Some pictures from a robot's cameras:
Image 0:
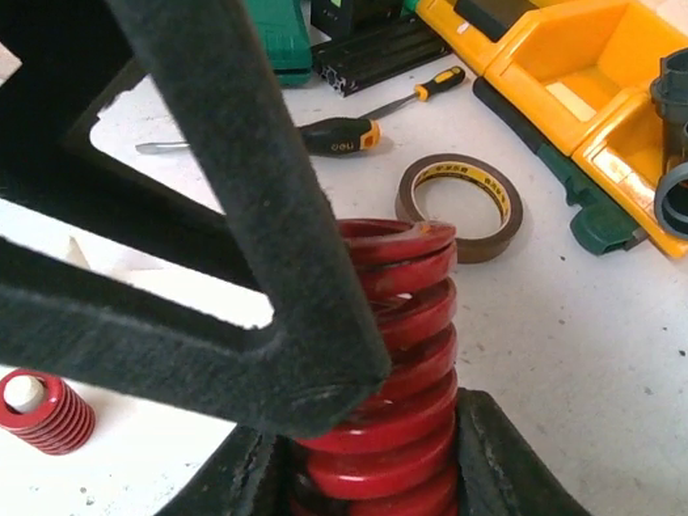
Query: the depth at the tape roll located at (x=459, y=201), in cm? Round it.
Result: Estimated at 42 centimetres.
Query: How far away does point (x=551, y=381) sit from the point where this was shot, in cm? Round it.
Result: Close to 33 centimetres.
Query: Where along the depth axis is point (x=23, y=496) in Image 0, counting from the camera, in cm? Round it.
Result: That's 26 centimetres.
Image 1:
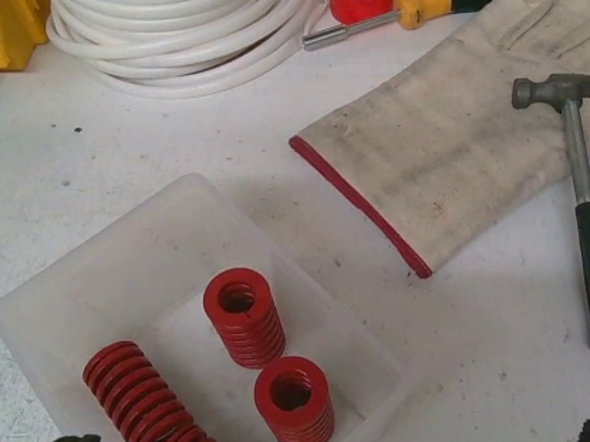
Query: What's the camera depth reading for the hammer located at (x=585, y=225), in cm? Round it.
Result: 28 centimetres.
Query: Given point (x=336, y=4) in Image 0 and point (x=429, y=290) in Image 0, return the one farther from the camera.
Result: Point (x=336, y=4) in Image 0 is more distant.
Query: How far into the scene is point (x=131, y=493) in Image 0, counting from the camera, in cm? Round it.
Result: I'd estimate 27 centimetres.
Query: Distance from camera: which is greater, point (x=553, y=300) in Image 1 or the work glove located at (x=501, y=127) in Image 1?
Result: The work glove located at (x=501, y=127) in Image 1 lies farther out.
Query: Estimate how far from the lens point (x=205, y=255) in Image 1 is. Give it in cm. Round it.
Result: Looks like 29 centimetres.
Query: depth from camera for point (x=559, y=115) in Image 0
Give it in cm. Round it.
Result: It's roughly 43 centimetres from the lens.
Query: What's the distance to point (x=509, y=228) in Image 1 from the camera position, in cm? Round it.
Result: About 31 centimetres from the camera.
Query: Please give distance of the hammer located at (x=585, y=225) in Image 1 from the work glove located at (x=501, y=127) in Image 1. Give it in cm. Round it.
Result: 8 centimetres
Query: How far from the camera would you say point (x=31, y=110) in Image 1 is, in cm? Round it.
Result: Its depth is about 41 centimetres.
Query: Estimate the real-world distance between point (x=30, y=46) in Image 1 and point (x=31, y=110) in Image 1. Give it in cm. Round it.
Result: roughly 6 centimetres
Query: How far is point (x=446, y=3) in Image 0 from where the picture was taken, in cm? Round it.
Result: Its depth is about 50 centimetres.
